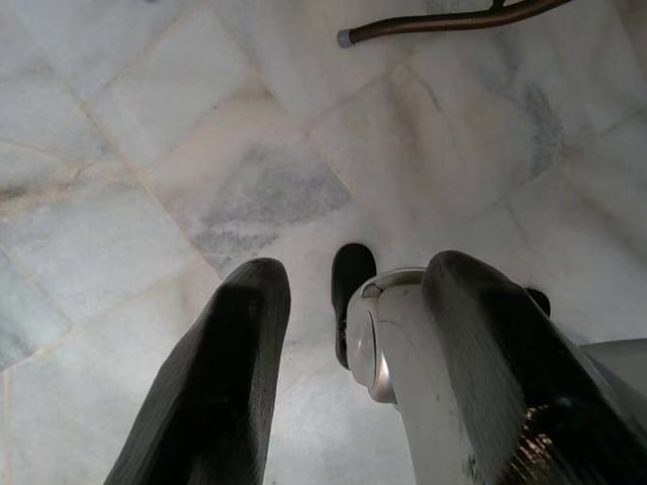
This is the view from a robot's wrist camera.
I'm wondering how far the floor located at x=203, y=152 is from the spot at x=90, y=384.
420 mm
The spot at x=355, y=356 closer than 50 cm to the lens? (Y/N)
Y
